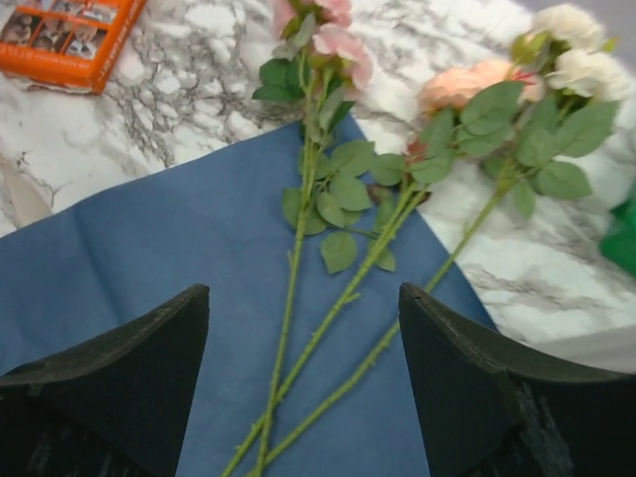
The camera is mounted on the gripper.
**Question:** Pixel column 383, row 315 farther than pixel column 156, row 421 by? Report lengths in inches. Return JSON.
**Answer:** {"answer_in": 8.9}

**Question:** How far away does pixel column 176, row 190 sit from the point where this was shot? Report lengths in inches. Return JSON.
**Answer:** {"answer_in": 13.9}

**Question:** Less than 6 inches between the lens and pixel column 34, row 72? Return JSON.
**Answer:** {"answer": false}

**Question:** i need the depth for pixel column 317, row 162
Report lengths in inches. Return JSON.
**Answer:** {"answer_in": 13.8}

**Question:** How far back from the lens is pixel column 363, row 138? Report lengths in inches. Return JSON.
**Answer:** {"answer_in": 15.1}

